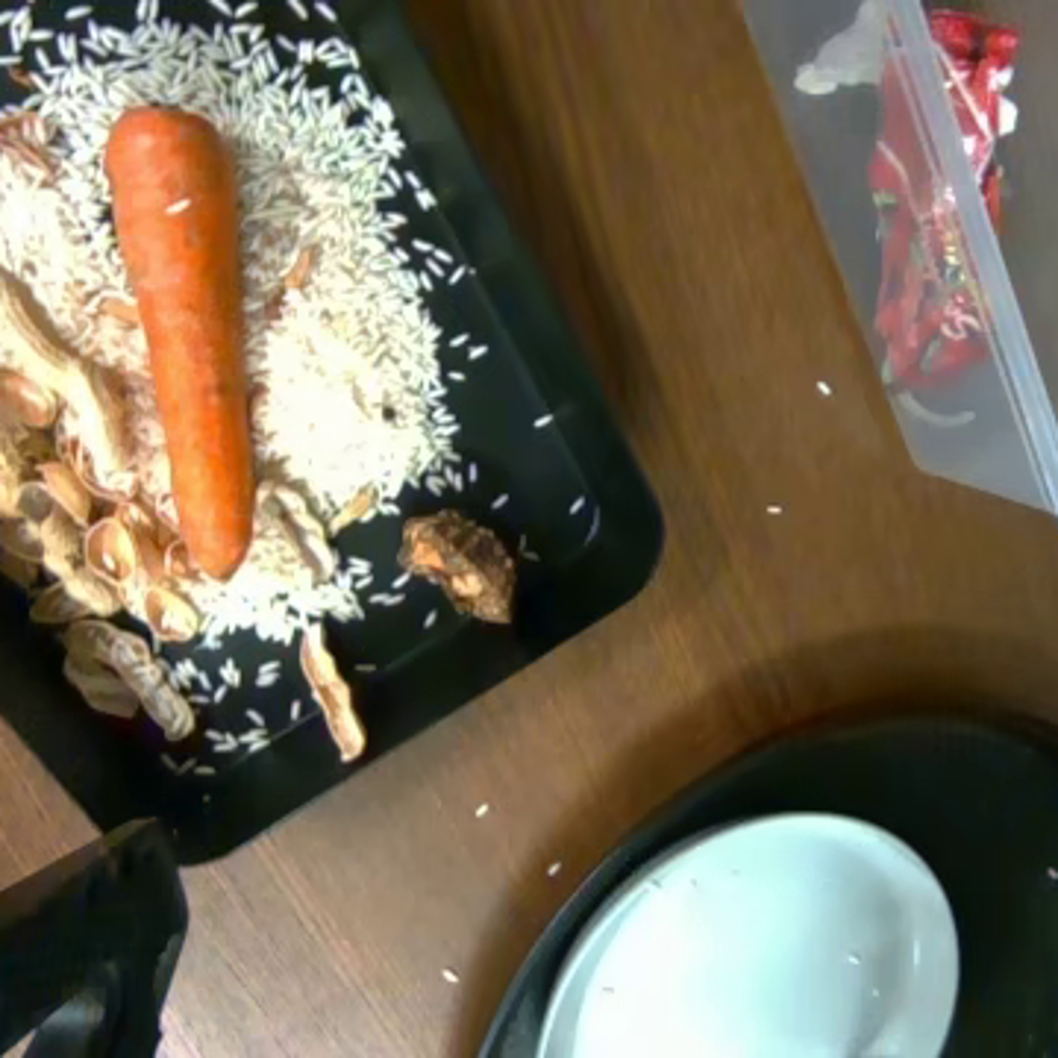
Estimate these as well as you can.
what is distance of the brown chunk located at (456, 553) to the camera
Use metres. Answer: 0.307 m
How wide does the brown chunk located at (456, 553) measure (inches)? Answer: 1.0 in
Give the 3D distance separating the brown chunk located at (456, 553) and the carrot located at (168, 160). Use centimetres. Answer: 13.6 cm
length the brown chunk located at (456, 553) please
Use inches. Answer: 1.6 in
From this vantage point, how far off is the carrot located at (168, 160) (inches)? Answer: 9.8 in
